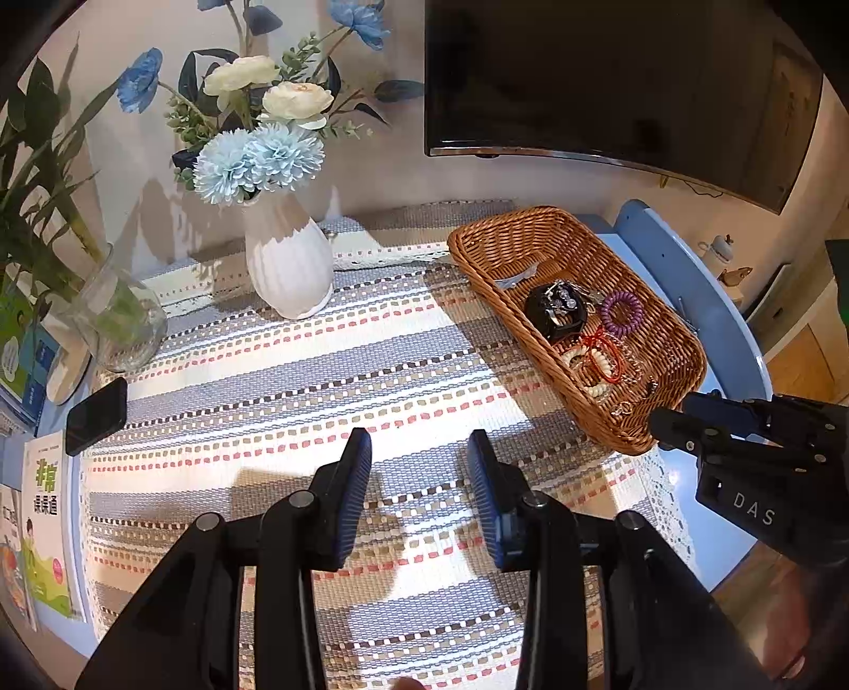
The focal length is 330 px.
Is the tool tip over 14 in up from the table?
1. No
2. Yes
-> 1
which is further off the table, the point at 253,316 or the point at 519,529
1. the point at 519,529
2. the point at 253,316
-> 1
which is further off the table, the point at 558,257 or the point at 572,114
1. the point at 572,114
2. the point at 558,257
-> 1
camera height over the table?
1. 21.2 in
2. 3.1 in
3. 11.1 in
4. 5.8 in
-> 3
